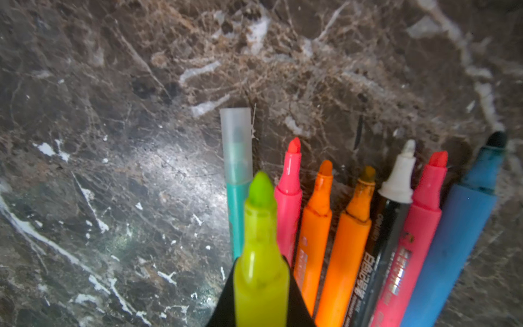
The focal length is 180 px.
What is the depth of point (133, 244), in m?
0.129
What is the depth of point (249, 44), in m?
0.090
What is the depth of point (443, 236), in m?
0.093
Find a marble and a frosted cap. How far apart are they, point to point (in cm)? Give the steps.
Marble: pixel (120, 75), depth ≈ 10.0 cm
Frosted cap: pixel (237, 133), depth ≈ 9.0 cm
Offset across the image ≈ 7.3 cm
Depth offset = 10.0 − 9.0 = 1.0 cm
Straight-line distance = √(offset across the image² + depth offset²) = √(7.3² + 1.0²) = 7.4 cm
